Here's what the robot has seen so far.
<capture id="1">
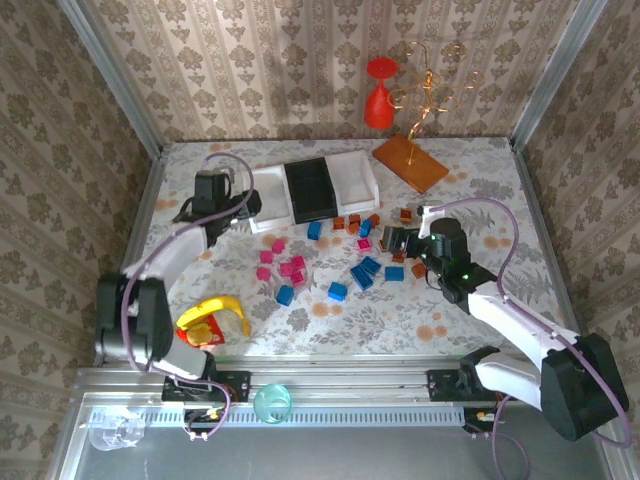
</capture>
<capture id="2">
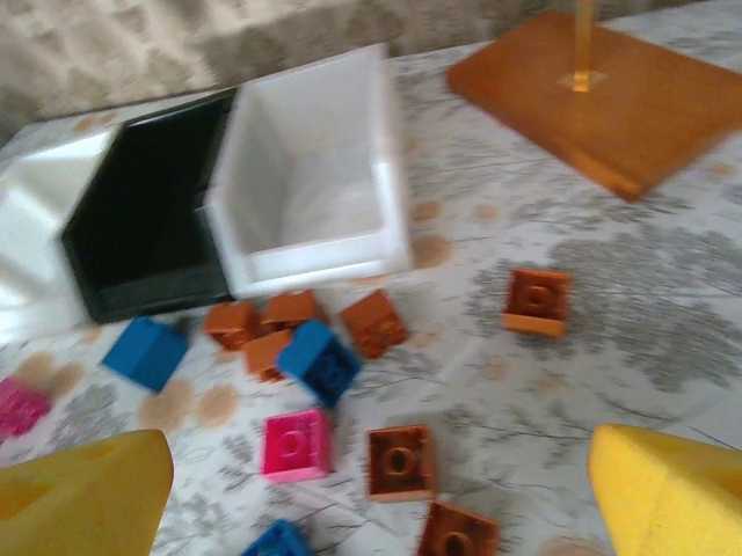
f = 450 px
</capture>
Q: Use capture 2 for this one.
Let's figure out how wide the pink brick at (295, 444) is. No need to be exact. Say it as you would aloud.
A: thirty-eight millimetres
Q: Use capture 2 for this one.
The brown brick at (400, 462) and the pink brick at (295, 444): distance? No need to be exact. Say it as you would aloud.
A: sixty millimetres
